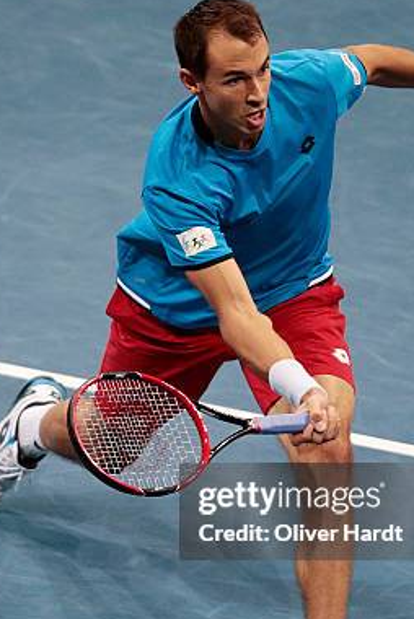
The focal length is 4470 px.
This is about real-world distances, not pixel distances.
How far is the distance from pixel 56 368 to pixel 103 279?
4.24 feet

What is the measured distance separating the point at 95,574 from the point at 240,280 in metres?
2.07

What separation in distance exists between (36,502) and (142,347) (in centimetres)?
115

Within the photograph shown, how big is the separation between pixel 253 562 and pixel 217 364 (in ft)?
2.32

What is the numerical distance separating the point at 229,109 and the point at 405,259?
5.44m

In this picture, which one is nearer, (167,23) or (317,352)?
(317,352)

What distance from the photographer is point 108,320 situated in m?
17.6

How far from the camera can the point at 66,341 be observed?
17.3m

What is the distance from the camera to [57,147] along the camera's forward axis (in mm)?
19733

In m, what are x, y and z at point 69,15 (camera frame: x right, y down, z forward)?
(-0.66, -1.41, 21.49)

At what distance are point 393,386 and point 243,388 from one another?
1.85 ft

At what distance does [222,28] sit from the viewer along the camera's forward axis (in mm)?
12882

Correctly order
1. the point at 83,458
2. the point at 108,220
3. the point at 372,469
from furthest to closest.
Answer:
the point at 108,220 > the point at 372,469 > the point at 83,458

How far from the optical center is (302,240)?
14242 mm

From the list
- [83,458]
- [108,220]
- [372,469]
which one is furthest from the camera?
[108,220]

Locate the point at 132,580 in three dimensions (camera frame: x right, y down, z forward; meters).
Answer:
(-0.24, 0.89, 14.73)

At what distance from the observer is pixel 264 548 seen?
15.1 meters

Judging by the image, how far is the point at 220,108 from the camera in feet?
43.0

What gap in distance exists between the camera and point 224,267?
42.7 feet

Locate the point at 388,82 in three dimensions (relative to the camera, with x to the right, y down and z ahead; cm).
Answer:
(60, -75, 1482)

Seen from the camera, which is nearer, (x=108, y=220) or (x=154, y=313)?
(x=154, y=313)

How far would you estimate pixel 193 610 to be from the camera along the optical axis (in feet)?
47.3

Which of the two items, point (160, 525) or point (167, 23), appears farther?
point (167, 23)
